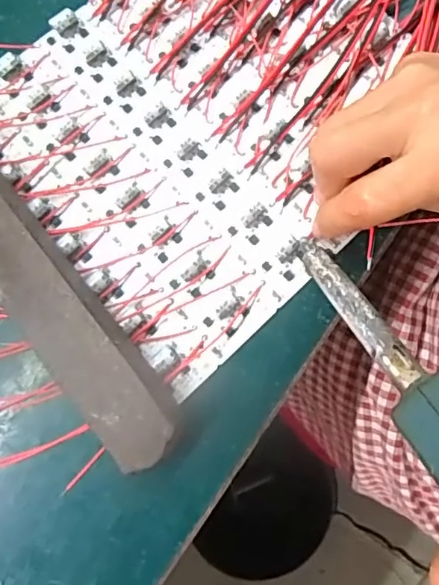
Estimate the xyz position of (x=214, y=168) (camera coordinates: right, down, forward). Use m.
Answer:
(-0.002, -0.067, 0.294)

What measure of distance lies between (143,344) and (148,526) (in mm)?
81

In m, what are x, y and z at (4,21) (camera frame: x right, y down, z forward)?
(-0.125, -0.159, 0.321)

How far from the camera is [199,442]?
0.918 ft

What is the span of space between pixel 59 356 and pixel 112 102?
137mm

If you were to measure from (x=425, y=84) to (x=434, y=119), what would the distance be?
18 mm

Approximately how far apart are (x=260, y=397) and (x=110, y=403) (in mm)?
70

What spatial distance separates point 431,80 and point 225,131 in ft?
0.393

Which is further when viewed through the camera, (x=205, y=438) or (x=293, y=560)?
(x=293, y=560)

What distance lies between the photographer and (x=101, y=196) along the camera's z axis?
0.297 metres

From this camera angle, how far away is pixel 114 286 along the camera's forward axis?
291mm

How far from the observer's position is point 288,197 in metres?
0.286

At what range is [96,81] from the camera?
1.008ft

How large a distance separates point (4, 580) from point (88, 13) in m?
0.290

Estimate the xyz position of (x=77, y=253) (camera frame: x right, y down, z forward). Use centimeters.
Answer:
(-7.2, -2.2, 29.4)

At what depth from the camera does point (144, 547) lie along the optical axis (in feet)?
0.907

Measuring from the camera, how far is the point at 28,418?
287 millimetres

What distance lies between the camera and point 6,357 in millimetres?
290

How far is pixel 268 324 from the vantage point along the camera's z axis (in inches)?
11.09
